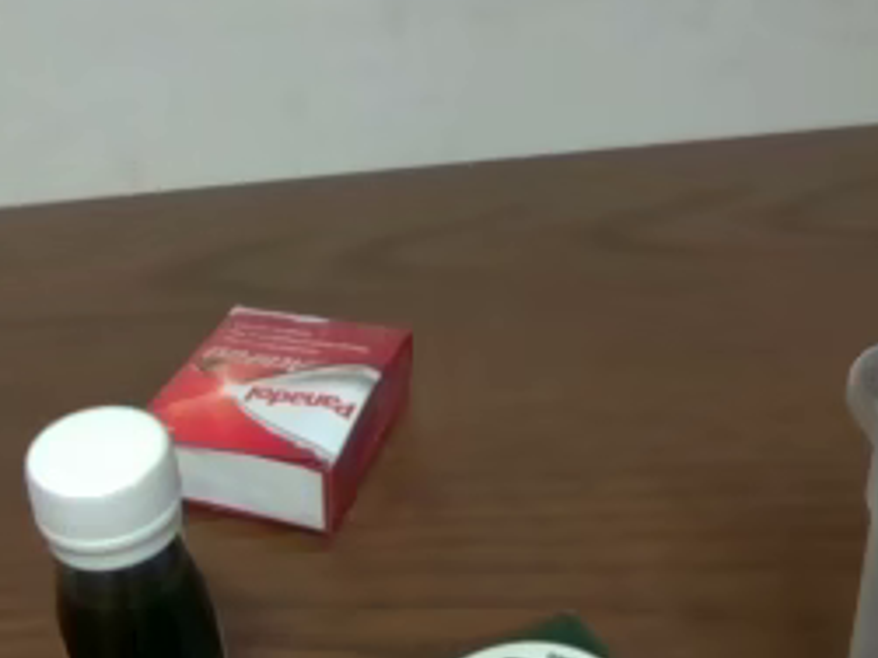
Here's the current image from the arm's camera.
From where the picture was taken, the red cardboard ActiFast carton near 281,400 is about 37.6 centimetres away.
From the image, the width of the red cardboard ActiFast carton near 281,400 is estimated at 7.5 centimetres.
